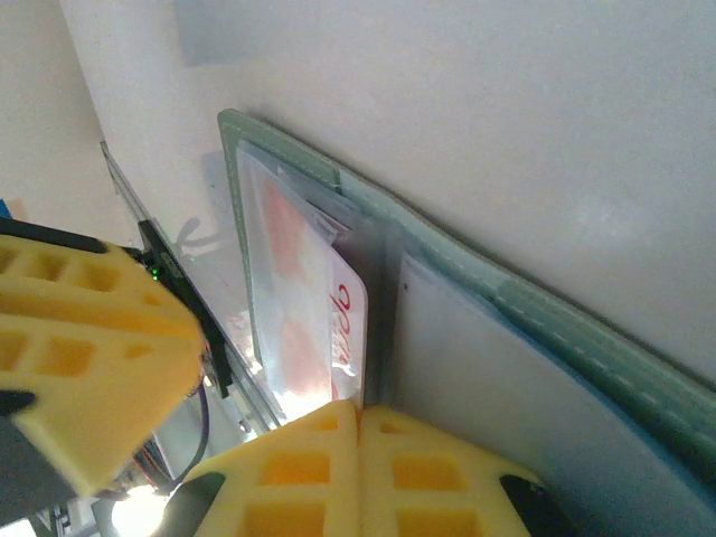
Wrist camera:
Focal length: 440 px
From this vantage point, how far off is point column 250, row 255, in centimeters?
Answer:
It's about 13.6 cm away.
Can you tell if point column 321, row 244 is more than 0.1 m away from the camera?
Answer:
no
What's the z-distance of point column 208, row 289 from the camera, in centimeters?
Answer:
The camera is 27.5 cm from point column 208, row 289.
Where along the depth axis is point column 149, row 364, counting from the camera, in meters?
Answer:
About 0.105 m.
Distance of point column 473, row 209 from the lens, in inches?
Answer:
It's roughly 2.6 in from the lens.
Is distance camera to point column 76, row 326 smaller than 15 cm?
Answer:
yes
